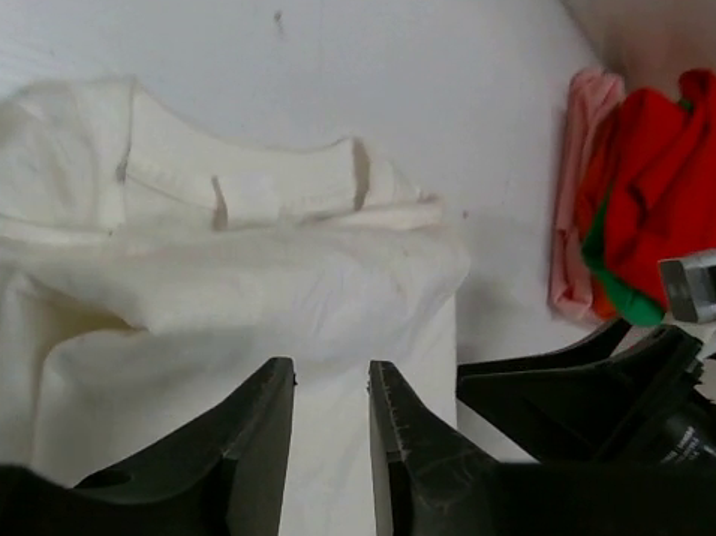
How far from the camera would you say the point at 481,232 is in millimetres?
451

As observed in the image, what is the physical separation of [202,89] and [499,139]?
11.20 inches

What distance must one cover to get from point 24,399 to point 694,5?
0.621 m

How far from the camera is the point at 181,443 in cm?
8.9

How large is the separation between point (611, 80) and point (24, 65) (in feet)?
1.715

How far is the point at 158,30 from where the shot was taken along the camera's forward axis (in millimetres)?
218

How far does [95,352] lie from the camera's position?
16.4 centimetres

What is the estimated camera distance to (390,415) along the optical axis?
102mm

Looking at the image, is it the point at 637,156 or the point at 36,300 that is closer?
the point at 36,300

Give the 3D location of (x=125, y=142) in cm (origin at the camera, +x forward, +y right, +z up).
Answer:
(21.0, -8.3, 4.4)

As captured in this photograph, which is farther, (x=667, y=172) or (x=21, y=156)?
(x=667, y=172)

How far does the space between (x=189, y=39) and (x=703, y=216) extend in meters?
0.493

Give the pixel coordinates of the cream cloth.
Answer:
[210,270]

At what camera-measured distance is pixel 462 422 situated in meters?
0.450

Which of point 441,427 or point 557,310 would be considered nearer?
point 441,427

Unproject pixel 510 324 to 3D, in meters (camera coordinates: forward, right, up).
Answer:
(0.510, 0.132, -0.049)

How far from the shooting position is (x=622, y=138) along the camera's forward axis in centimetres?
53.1

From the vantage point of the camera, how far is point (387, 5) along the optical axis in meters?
0.333
